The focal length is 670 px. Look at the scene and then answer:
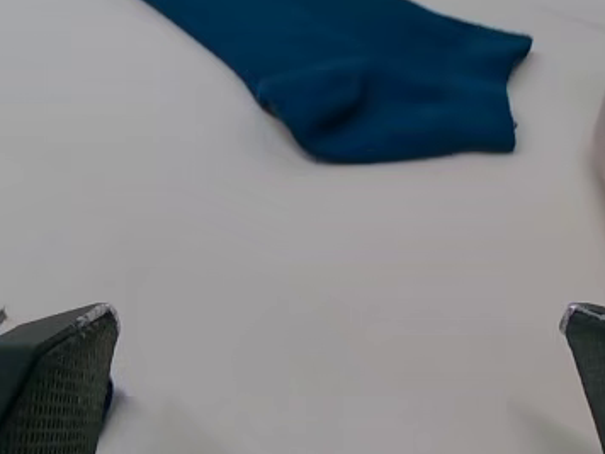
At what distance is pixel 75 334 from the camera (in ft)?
0.284

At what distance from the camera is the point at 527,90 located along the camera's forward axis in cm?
23.0

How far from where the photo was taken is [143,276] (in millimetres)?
167

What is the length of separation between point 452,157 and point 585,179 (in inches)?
1.55

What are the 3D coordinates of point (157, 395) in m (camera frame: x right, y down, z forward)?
(-0.031, 0.036, 0.141)

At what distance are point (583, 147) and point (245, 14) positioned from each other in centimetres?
13.4

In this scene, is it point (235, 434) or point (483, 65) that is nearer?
point (235, 434)

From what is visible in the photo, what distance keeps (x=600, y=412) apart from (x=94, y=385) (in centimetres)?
7.2

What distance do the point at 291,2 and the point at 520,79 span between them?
0.094 m

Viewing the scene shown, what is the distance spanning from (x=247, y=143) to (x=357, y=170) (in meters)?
0.036

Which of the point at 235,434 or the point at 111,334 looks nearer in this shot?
the point at 111,334

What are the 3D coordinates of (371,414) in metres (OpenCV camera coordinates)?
(0.014, 0.040, 0.140)

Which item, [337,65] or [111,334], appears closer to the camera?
[111,334]

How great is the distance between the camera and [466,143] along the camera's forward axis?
206 mm

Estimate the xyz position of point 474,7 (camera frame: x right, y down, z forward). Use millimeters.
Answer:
(69, -87, 270)

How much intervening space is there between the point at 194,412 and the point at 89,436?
4.9 cm

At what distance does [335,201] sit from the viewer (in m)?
0.191

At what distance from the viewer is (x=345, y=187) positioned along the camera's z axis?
0.195m

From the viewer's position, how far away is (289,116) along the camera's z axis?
0.205m

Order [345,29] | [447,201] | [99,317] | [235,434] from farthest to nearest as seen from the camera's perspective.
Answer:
[345,29] > [447,201] > [235,434] > [99,317]

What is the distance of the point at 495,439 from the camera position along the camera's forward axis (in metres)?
0.134

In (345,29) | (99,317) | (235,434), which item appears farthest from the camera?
(345,29)

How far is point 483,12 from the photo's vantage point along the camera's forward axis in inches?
10.50
